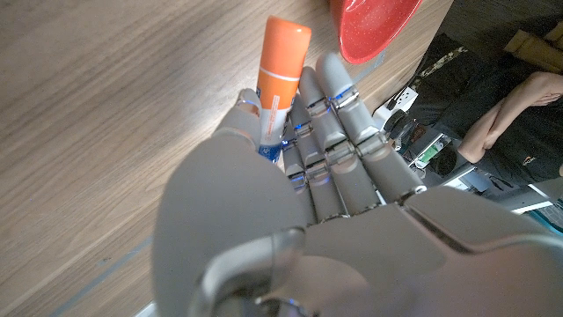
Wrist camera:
Q1. Could you work out the distance between the glue stick at 281,75 and point 514,55? Roughly is fine. Tell me briefly.
A1. Around 173 cm, point to point.

Q2. Could you work out the distance between point 133,50 and point 451,115? Roughly is fine. Tell me briefly.
A2. Around 155 cm, point to point.

Q3. Could you work out the distance between point 84,270 and point 478,30? Roughly is fine. Tell me briefly.
A3. Around 199 cm, point to point.

Q4. Could you work out the distance between point 113,291 and point 398,23? Roughly is fine. Tell me briefly.
A4. Around 65 cm, point to point.

Q5. Tell me the distance from the viewpoint to the glue stick at 281,75. Roughly is fine. Tell me briefly.
A5. 11 cm, roughly.

Q6. How far is point 84,270 from me, looking through this camera? Roughly is fine. Tell me briefly.
A6. It's 29 cm away.

Q7. point 398,23 or point 113,291 nearer to camera
Tell me briefly.
A7. Point 398,23 is the nearer one.

Q8. how far away is point 451,115 from the camera in this shot
Roughly is fine. Tell me briefly.
A8. It's about 118 cm away.

